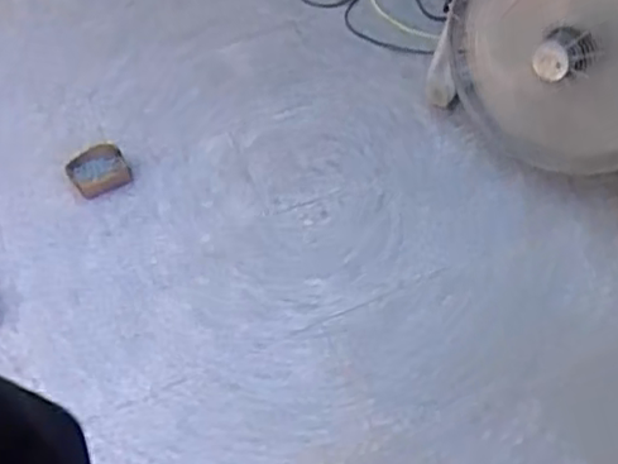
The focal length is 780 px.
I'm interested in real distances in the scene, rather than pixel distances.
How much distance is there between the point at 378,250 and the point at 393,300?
118 mm

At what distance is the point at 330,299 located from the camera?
162.7cm

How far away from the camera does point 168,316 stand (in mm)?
1646

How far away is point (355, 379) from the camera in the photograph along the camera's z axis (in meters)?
1.553

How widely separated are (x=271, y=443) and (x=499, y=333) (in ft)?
1.654

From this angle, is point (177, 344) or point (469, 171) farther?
point (469, 171)

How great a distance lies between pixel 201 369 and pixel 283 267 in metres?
0.270

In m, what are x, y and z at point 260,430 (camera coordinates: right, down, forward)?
(-0.092, 0.381, 1.523)

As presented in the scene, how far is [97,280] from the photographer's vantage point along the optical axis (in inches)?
66.85

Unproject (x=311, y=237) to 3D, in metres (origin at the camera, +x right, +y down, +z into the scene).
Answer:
(0.006, 0.011, 1.713)

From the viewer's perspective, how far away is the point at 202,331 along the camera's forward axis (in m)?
1.624

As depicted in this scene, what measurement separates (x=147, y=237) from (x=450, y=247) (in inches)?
26.27

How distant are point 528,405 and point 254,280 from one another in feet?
1.993

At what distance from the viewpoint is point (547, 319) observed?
1.586 m

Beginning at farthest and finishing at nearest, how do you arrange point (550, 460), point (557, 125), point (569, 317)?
point (557, 125)
point (569, 317)
point (550, 460)

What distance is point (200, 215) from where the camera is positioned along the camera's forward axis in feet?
5.627

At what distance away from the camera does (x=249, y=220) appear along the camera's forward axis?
5.651ft

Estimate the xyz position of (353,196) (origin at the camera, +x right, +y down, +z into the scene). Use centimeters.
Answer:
(10.2, -8.2, 178.4)

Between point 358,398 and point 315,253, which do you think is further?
point 315,253

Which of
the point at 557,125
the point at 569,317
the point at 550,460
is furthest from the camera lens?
the point at 557,125

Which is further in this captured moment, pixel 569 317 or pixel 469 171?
pixel 469 171

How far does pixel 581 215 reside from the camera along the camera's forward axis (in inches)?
67.78

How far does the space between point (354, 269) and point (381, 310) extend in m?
0.106
